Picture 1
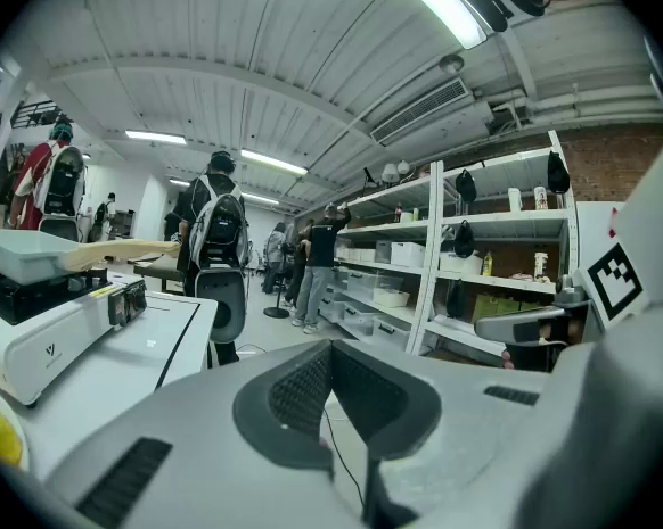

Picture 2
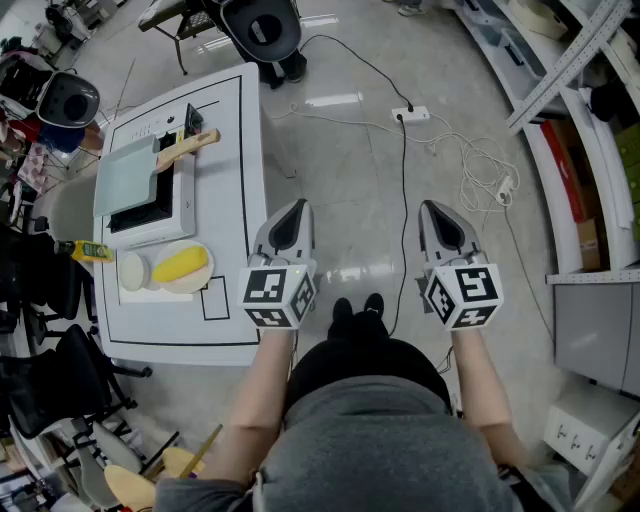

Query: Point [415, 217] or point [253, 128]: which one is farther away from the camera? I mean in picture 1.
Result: Point [253, 128]
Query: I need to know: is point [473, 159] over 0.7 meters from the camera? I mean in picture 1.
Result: Yes
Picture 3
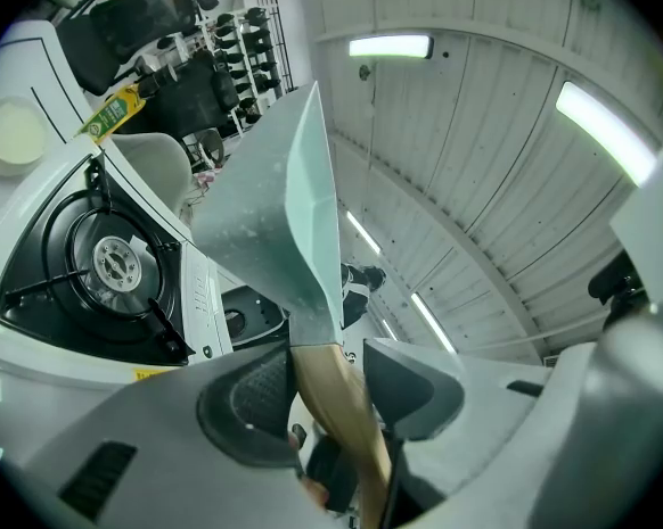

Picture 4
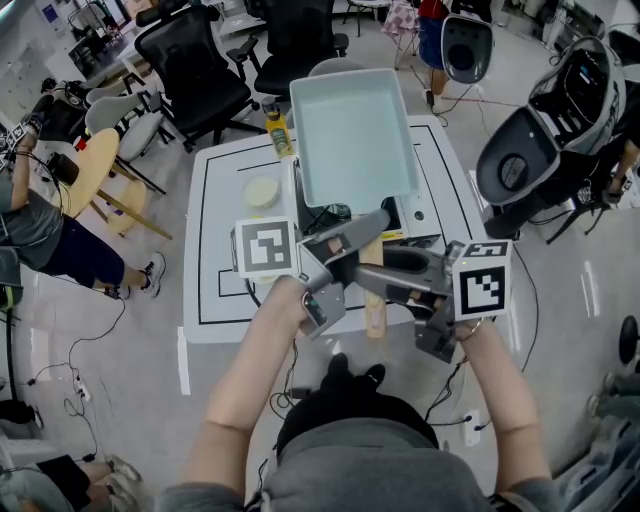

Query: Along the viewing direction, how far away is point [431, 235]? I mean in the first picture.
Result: Approximately 1.30 meters
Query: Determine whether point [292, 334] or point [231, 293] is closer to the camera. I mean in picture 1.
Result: Point [231, 293]
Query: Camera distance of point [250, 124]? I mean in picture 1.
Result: Approximately 2.09 meters
